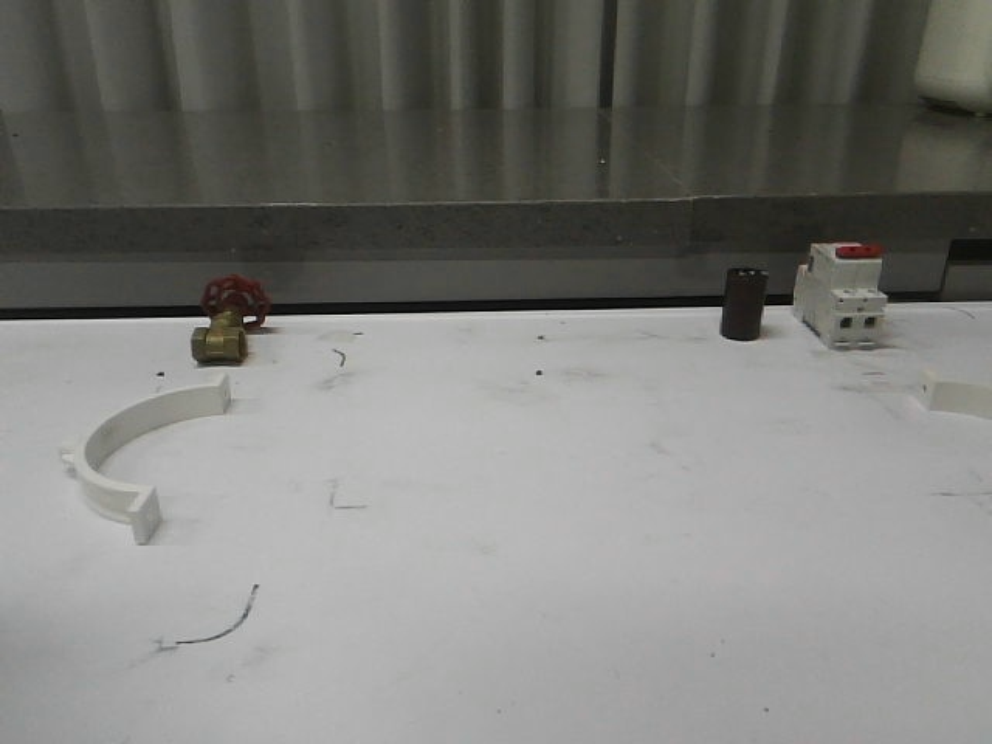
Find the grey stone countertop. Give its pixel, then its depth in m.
(75, 180), 1.285 m
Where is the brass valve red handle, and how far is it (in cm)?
(239, 303), 60.0 cm
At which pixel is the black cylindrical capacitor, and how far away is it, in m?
(744, 290), 0.576 m
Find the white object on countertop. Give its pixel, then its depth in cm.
(955, 65), 101.3 cm
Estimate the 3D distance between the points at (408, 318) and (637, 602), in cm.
37.0
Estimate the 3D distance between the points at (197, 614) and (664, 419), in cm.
29.2
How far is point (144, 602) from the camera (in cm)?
33.9
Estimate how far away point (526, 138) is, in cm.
123.3
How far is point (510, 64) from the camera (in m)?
1.185
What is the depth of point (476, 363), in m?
0.570
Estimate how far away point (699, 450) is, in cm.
45.1
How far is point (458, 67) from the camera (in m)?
1.189
